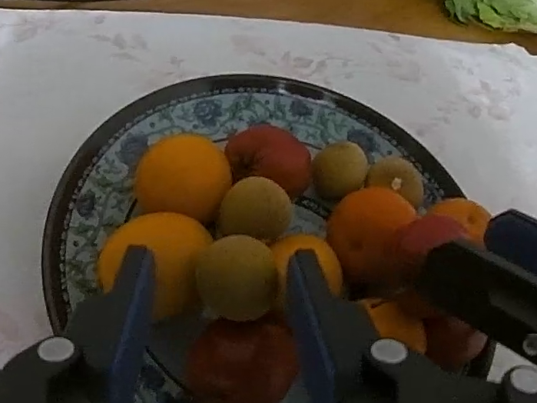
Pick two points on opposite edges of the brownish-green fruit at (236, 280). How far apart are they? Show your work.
Real size ~ 2.3 cm
Opposite edges: (233, 237), (239, 322)
Size in pixels = sqrt((239 - 233)**2 + (322 - 237)**2) = 85 px
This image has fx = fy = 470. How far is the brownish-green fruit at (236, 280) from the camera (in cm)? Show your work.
Distance from the camera = focal length * real size / size in pixels = 470 * 2.3 / 85 = 12.7 cm
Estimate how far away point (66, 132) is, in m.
0.202
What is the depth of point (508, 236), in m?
0.129
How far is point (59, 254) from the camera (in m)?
0.143
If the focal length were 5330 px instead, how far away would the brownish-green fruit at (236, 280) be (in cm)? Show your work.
Distance from the camera = focal length * real size / size in pixels = 5330 * 2.3 / 85 = 144.2 cm
